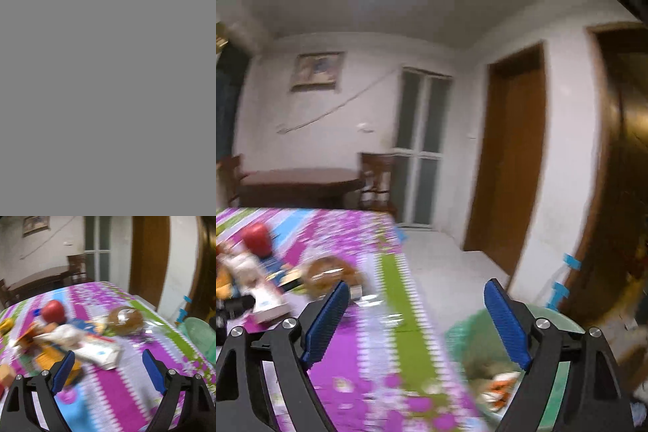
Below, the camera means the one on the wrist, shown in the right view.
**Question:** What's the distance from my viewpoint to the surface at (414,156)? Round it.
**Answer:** Depth: 250 centimeters.

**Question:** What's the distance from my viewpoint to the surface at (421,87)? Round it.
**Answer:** Depth: 224 centimeters.

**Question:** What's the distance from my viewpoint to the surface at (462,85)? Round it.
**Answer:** Depth: 234 centimeters.

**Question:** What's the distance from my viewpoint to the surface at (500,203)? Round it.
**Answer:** Depth: 204 centimeters.

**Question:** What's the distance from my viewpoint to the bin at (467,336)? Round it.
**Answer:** Depth: 26 centimeters.

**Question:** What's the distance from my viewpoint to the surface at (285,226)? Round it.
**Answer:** Depth: 48 centimeters.

